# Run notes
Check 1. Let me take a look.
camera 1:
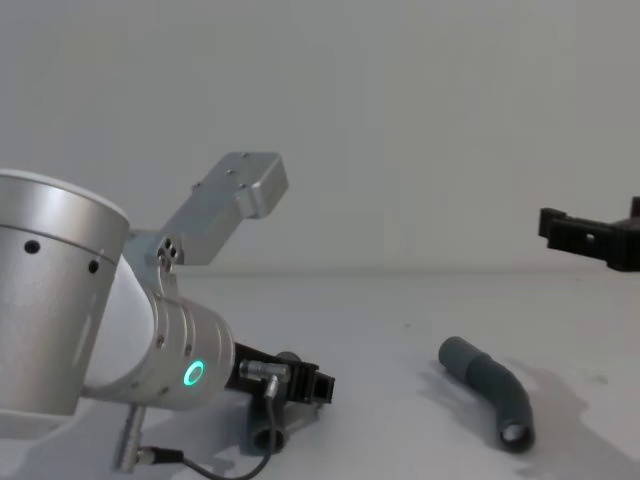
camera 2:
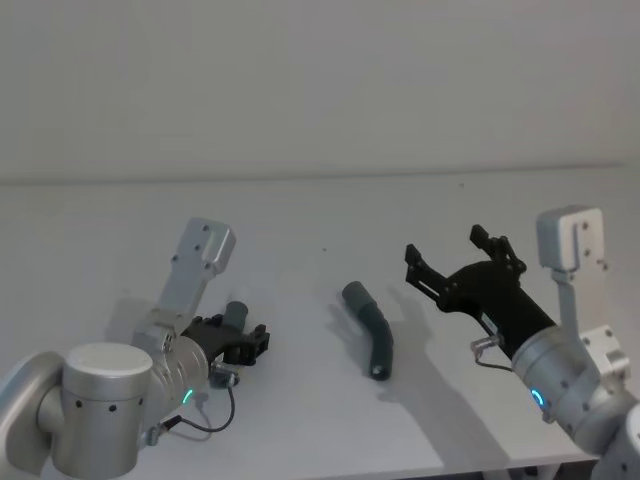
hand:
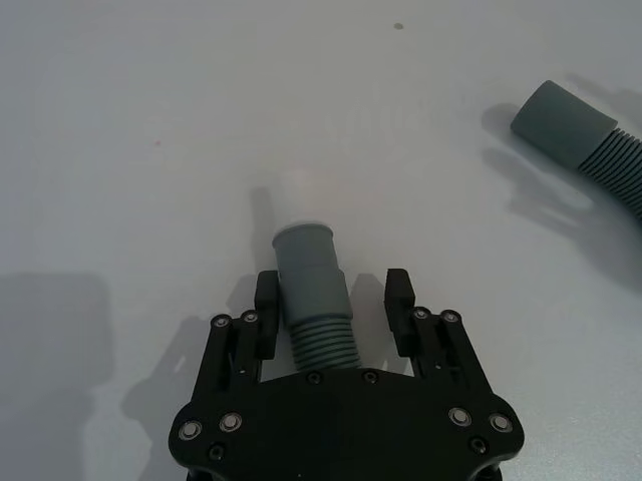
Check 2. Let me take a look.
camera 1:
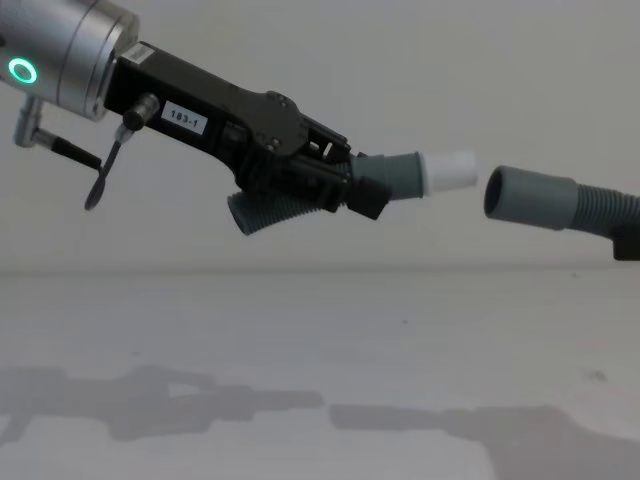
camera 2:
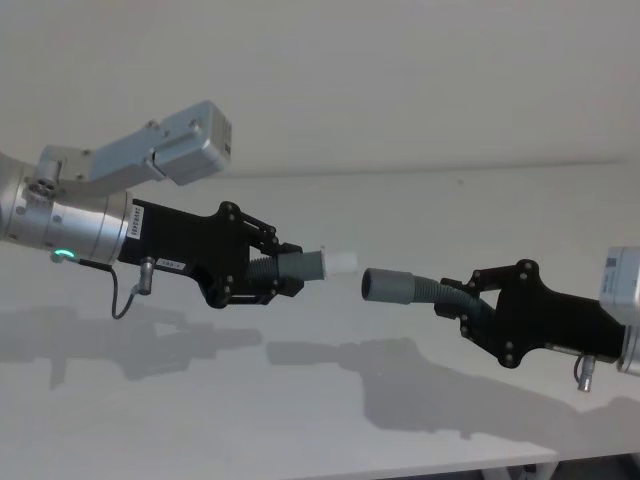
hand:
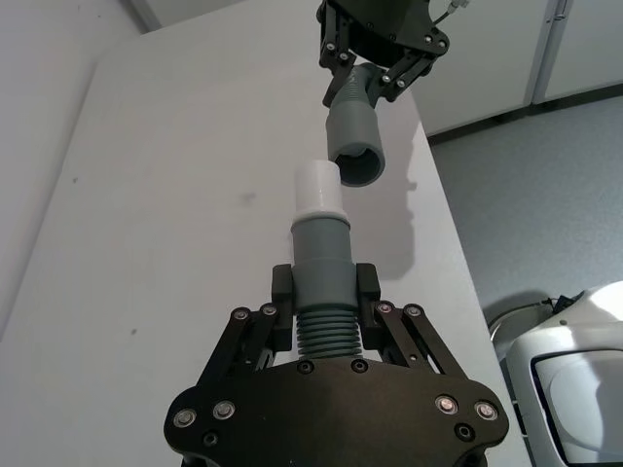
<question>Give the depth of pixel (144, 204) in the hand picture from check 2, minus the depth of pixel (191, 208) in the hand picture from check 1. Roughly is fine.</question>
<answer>282 mm</answer>
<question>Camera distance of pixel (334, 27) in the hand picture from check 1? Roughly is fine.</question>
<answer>about 232 mm</answer>
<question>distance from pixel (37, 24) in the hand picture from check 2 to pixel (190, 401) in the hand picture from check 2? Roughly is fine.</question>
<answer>about 692 mm</answer>
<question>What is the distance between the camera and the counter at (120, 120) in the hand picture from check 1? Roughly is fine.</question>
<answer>about 190 mm</answer>
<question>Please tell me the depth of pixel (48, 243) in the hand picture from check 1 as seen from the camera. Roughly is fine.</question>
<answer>about 164 mm</answer>
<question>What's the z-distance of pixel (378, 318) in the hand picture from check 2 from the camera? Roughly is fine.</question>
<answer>about 149 mm</answer>
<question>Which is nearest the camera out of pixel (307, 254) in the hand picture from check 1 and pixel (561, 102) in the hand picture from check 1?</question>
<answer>pixel (307, 254) in the hand picture from check 1</answer>
